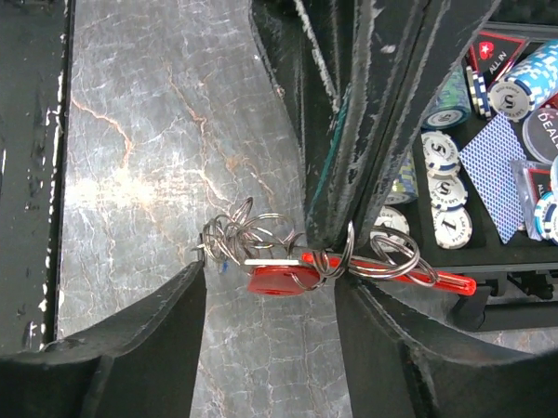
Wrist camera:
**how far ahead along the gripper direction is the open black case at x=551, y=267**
0.088 m.

